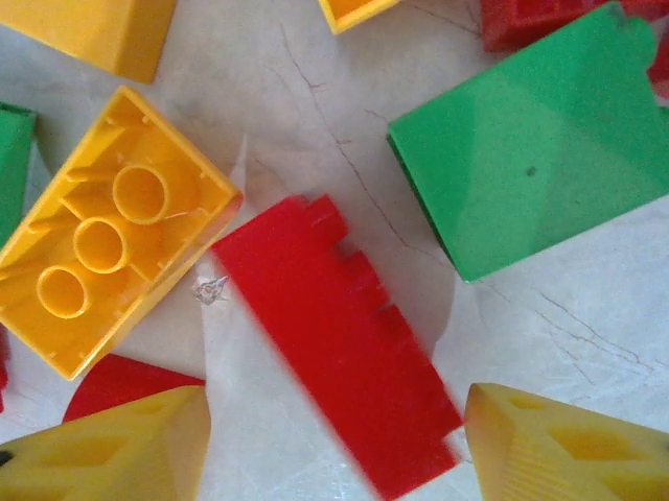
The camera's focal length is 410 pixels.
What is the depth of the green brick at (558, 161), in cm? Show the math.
Physical size: about 3.1 cm
Opposite edges: (507, 59), (591, 228)
Size in the image = sqrt((591 - 507)^2 + (228 - 59)^2) = 189 px
Depth = focal length * physical size / size in the image = 410 * 3.1 / 189 = 6.7 cm
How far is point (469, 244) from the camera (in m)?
0.071
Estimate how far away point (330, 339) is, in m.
0.082
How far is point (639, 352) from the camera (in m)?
0.103
